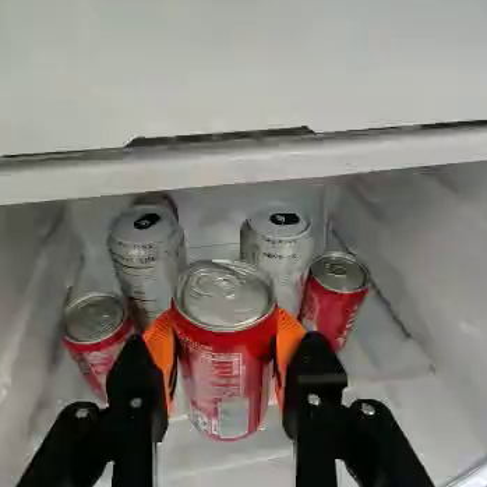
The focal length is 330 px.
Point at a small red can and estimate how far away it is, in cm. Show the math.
Location: (98, 328)
Opposite edges: (75, 359), (131, 325)
Size in the image = sqrt((131 - 75)**2 + (359 - 325)**2) = 66 px
Physical size ~ 5.1 cm
Depth = focal length * physical size / size in the image = 330 * 5.1 / 66 = 25.5 cm
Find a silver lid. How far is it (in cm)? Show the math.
Location: (226, 295)
Opposite edges: (176, 295), (272, 295)
Size in the image = 272 - 176 = 96 px
Physical size ~ 4.8 cm
Depth = focal length * physical size / size in the image = 330 * 4.8 / 96 = 16.5 cm
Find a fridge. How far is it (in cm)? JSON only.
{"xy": [468, 307], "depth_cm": 29.1}
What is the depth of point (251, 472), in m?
0.432
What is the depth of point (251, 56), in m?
0.122
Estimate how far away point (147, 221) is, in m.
0.278
